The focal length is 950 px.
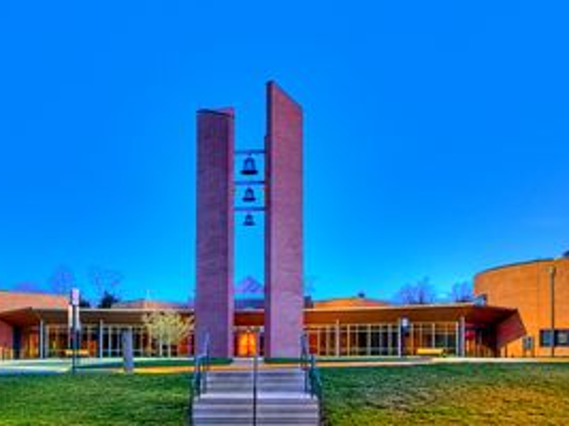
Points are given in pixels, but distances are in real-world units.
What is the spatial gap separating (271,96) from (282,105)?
0.74 metres

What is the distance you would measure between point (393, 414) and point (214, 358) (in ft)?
42.7

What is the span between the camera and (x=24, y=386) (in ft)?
68.4

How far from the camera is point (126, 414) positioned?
57.5ft

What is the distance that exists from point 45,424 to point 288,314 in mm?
17082

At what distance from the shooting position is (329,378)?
2209 centimetres

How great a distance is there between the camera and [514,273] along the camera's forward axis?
2083 inches

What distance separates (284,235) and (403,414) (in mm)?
15787

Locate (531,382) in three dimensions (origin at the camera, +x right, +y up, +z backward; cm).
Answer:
(538, -370, -2127)

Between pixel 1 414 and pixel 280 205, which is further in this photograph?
pixel 280 205

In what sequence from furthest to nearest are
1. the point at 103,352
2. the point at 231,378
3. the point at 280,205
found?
1. the point at 103,352
2. the point at 280,205
3. the point at 231,378

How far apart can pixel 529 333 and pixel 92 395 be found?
3583 cm

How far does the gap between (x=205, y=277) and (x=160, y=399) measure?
14955 millimetres

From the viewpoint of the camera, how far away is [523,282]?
170ft

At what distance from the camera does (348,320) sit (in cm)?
5450

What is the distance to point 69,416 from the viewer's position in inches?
684

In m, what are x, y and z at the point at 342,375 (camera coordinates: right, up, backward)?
(1.34, -3.85, -22.57)

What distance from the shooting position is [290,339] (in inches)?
1313

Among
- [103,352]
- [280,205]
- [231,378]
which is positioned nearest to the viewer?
[231,378]

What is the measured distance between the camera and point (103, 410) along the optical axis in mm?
17943

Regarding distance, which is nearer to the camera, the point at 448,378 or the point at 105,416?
the point at 105,416

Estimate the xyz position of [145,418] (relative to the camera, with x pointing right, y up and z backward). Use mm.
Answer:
(-2530, -3755, -17160)
